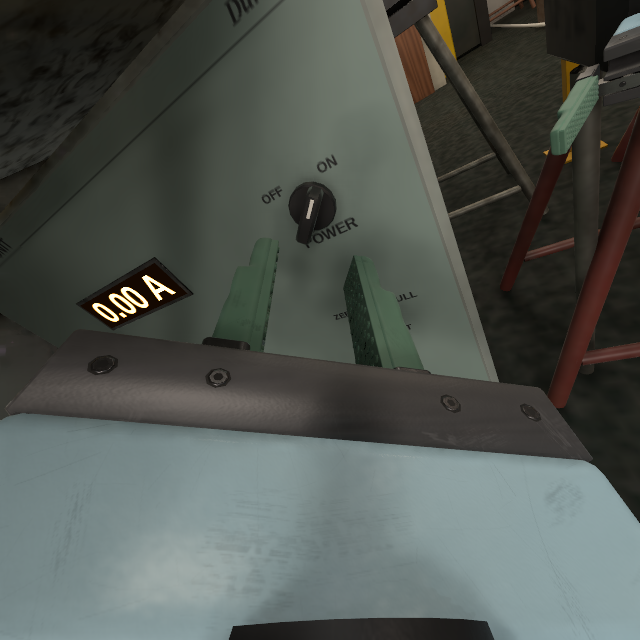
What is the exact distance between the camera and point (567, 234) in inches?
47.77

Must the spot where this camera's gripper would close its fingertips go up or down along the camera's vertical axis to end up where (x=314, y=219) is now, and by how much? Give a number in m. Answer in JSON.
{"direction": "up", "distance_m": 0.037}

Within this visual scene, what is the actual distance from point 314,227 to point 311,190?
32 mm

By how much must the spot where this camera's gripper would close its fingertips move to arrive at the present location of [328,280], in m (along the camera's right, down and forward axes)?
(0.011, -0.007, 0.111)

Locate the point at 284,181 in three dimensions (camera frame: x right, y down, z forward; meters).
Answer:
(-0.024, -0.095, 0.206)

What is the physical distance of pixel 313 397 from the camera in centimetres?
6.0

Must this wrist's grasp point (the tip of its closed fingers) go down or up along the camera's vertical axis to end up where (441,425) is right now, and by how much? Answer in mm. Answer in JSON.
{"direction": "down", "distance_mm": 49}

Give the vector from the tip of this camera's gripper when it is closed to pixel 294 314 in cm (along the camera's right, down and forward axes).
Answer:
(-2.2, 2.2, 14.8)

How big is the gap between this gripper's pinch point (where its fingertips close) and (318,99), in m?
0.10

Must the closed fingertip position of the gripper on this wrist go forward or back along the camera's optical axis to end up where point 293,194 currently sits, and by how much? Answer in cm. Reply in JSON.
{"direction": "forward", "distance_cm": 5.3}

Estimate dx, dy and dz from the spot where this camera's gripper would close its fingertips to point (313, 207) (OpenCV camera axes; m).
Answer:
(-0.001, -0.043, 0.037)

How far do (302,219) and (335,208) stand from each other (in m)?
0.03

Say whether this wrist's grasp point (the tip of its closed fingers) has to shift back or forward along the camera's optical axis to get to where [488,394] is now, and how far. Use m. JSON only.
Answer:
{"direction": "back", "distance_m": 0.078}

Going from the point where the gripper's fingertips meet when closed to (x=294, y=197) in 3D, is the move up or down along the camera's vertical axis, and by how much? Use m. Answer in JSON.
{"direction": "up", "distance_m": 0.056}

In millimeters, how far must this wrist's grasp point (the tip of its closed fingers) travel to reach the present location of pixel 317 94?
100

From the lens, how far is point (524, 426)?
0.07 m

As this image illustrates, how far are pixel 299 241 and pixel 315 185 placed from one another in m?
0.04

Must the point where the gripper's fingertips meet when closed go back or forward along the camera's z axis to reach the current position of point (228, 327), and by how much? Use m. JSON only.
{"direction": "back", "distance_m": 0.062}

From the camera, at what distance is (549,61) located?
97.69 inches

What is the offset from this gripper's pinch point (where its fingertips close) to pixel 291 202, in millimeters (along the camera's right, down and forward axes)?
(-16, -54, 57)
